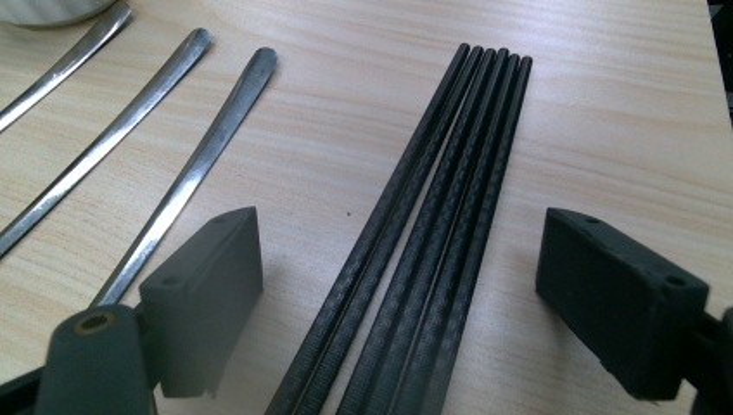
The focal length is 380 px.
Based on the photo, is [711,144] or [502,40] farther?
[502,40]

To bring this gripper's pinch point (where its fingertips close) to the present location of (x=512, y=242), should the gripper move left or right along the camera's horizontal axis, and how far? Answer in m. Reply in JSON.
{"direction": "right", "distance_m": 0.034}

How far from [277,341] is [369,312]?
2.5cm

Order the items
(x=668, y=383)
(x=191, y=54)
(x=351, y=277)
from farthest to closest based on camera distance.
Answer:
(x=191, y=54), (x=351, y=277), (x=668, y=383)

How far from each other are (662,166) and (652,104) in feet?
0.094

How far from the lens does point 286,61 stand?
0.148m

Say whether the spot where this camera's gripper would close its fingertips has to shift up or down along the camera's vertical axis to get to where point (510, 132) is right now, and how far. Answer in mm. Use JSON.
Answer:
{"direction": "up", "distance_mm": 31}

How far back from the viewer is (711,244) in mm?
109

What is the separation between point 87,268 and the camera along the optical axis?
0.350ft

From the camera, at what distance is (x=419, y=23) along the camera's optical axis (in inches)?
6.27

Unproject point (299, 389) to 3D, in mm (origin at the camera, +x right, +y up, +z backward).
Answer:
(-16, -44, -90)

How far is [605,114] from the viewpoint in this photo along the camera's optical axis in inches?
5.26

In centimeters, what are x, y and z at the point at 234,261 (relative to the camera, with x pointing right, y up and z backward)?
(-2.6, -1.1, -7.5)

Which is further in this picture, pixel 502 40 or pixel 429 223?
pixel 502 40

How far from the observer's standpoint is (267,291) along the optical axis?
0.339ft

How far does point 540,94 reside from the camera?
0.139m

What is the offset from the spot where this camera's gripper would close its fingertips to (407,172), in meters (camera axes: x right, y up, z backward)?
(0.004, 0.018, -0.008)

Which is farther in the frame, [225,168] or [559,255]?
[225,168]

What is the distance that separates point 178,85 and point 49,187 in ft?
0.181

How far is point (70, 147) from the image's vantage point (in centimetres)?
12.8

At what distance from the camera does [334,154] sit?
12.6 cm

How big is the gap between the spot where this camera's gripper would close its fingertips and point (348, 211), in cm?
1.5

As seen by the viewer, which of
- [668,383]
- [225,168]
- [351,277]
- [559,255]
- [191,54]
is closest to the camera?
[668,383]

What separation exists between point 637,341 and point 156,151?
140 millimetres

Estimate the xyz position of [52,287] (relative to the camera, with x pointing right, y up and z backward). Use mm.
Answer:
(-88, -23, -104)

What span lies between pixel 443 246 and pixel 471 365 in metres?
0.032

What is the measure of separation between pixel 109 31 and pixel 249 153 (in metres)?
0.093
